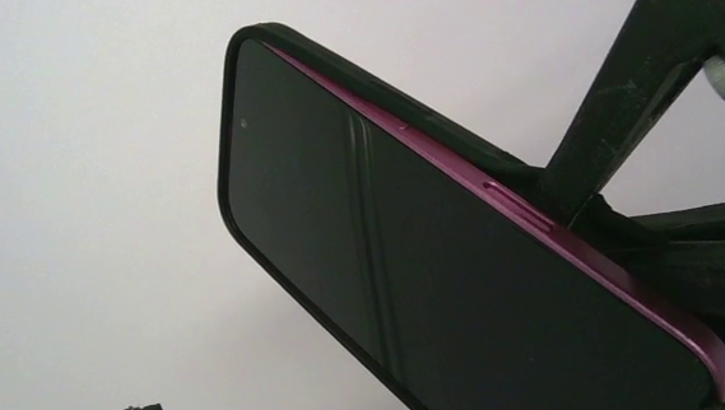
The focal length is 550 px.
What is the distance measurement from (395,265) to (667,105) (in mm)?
73

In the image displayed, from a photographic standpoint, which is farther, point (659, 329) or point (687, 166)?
point (687, 166)

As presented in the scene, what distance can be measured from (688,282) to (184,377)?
0.38 metres

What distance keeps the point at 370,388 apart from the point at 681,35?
1.339 ft

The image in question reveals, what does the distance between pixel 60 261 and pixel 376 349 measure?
305 millimetres

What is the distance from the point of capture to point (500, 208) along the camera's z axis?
0.361 feet

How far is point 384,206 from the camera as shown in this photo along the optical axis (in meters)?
0.13

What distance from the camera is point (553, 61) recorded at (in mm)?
451

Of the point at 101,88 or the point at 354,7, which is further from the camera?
the point at 354,7

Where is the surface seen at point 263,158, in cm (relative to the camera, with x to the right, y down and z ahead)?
(-2.8, -1.3, 16.5)

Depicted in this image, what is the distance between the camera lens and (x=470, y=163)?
11.8 centimetres

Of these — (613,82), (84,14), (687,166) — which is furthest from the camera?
(687,166)

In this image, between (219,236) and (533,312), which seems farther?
(219,236)

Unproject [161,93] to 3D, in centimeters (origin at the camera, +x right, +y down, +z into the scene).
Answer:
(-13.3, -7.3, 38.6)

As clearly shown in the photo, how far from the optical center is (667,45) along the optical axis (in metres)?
0.08

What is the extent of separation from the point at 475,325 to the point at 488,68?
1.154 feet

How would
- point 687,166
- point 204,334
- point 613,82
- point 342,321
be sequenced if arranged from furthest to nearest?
1. point 687,166
2. point 204,334
3. point 342,321
4. point 613,82

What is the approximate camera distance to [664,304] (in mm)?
95

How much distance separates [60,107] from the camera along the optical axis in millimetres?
372

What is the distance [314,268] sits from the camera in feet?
0.54

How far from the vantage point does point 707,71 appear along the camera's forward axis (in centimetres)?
7.4

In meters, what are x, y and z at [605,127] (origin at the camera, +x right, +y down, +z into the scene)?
(0.042, -0.013, 0.091)

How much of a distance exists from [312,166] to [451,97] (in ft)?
1.01
